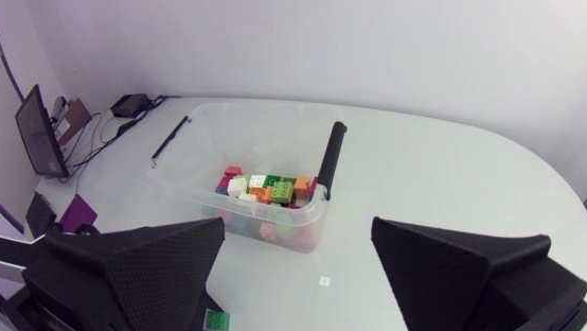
In terms of depth, which comes first from the camera: the spot at pixel x=347, y=14 or the spot at pixel x=118, y=50? Return JSON. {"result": "spot at pixel x=347, y=14"}
Checking: how far is the spot at pixel x=426, y=256 from my camera right now in cm? Round it. Return JSON. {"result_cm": 6}
Which has more distance from the camera: the spot at pixel x=267, y=57 or the spot at pixel x=291, y=5? Return JSON. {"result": "spot at pixel x=267, y=57"}
Report the depth value at the spot at pixel x=201, y=111. Measure in cm. Round it. Return JSON. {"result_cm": 43}
Give me the range from the camera to the spot at pixel x=223, y=116. Measure in cm. Round it. Return JSON. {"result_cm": 42}
